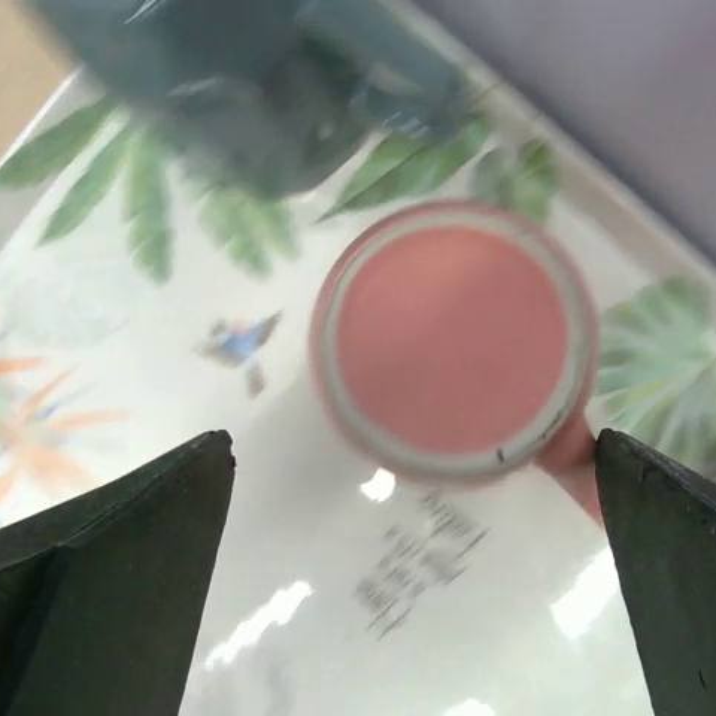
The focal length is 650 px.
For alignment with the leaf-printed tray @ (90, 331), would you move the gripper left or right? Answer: left
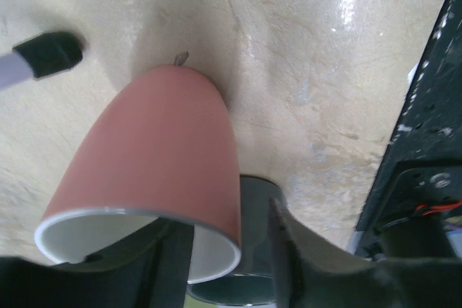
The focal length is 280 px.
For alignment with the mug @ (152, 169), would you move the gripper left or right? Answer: left
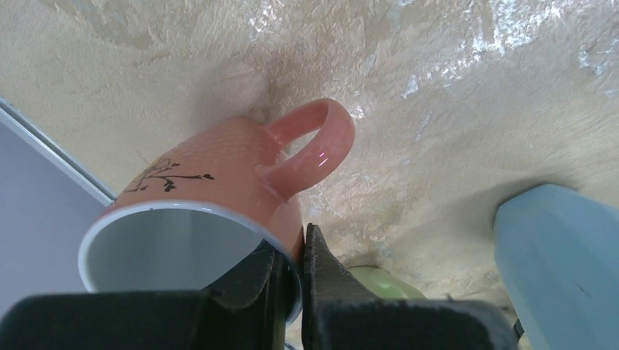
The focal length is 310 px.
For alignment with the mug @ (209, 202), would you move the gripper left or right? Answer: left
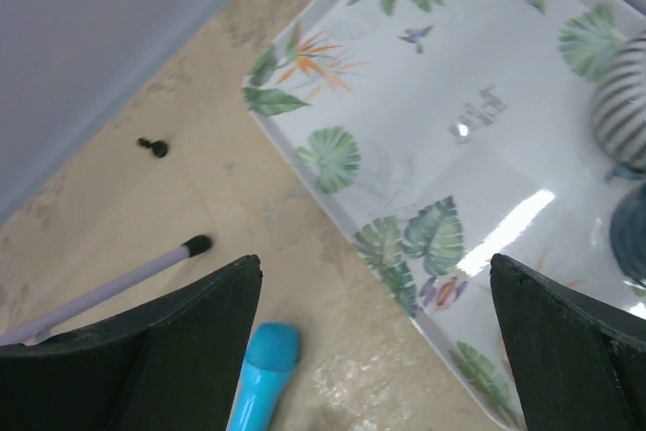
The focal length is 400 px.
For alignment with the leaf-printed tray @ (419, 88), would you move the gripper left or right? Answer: right
